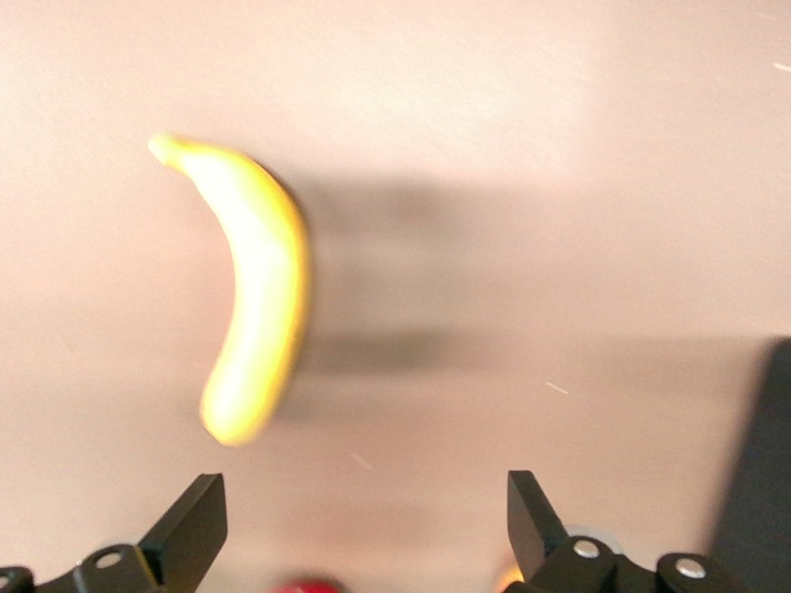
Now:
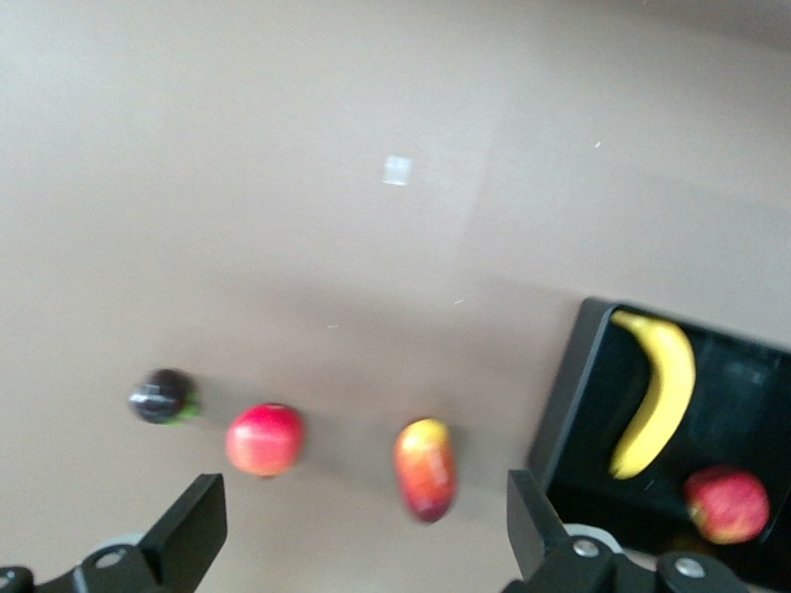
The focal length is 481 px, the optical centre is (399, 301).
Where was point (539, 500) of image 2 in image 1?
on the gripper
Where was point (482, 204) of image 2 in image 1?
[576, 227]
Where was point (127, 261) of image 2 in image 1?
[12, 433]
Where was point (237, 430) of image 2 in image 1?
out of view
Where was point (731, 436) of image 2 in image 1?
out of view
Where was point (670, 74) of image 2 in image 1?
out of view
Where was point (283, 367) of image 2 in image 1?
[301, 531]
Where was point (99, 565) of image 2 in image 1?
on the gripper
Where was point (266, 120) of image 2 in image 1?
[156, 162]
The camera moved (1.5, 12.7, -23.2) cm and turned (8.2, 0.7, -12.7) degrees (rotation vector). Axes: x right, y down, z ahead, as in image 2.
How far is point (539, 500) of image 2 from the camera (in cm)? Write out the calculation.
In image 1: it moves with the camera, so can't triangulate
Estimated depth ~ 12.7 cm
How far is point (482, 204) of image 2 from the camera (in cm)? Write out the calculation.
In image 1: (576, 227)
Lens distortion: small
With the camera's turn undone = (576, 227) rotated by (-8.2, -0.7, 12.7) degrees = (573, 336)
Parallax in y = 336 - 204 = 132 px
Pixels from centre = 336 - 301 = 35 px
Depth = (focal length * move down - pixels from centre * move ahead) / parallax = (481 * 12.7 - 35 * (-23.2)) / 132 = (6108.7 - (-812)) / 132 = 6920.7 / 132 = 52.4 cm
